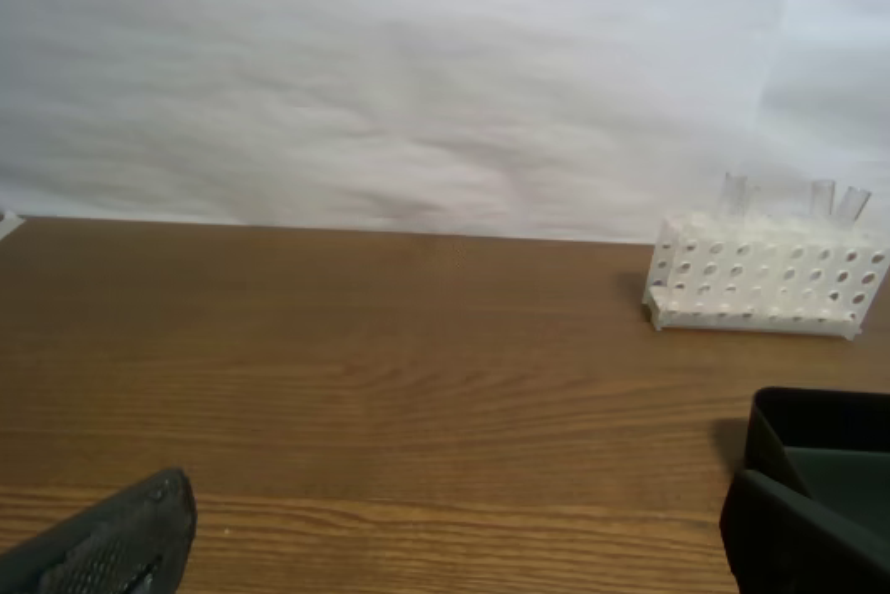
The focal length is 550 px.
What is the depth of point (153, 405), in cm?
36.9
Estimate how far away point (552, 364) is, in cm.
42.5
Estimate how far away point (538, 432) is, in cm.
36.0
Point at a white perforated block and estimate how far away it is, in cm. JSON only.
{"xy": [761, 276], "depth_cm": 44.4}
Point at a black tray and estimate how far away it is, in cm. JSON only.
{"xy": [828, 477], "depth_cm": 32.9}
